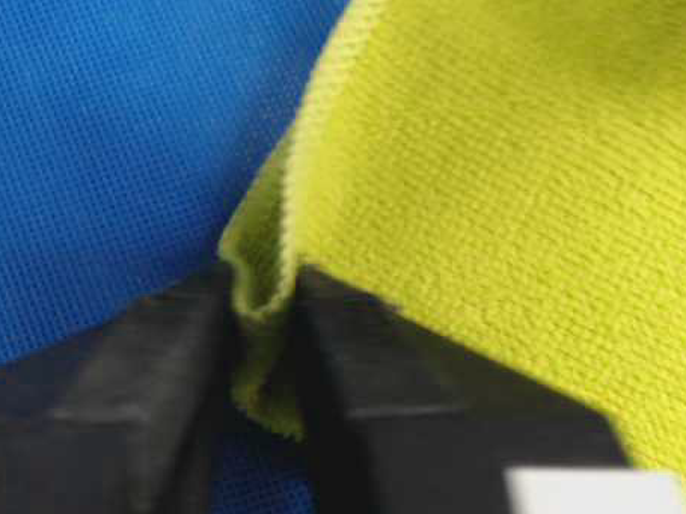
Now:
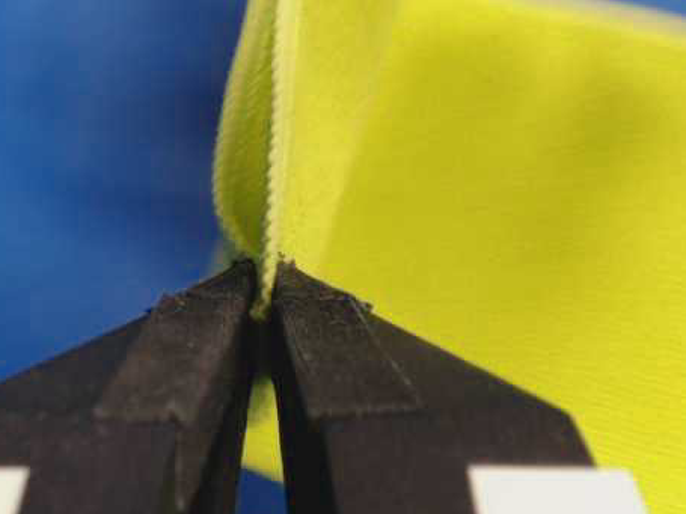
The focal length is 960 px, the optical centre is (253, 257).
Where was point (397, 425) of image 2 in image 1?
on the gripper
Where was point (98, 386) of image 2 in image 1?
on the gripper
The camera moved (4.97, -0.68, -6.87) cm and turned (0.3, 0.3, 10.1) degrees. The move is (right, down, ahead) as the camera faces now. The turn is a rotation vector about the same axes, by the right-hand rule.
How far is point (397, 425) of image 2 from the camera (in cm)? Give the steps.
Same point in image 1: it moves with the camera, so can't triangulate
Depth: about 7.8 cm
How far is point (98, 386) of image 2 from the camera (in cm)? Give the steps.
Same point in image 1: it moves with the camera, so can't triangulate
Depth: about 8.9 cm
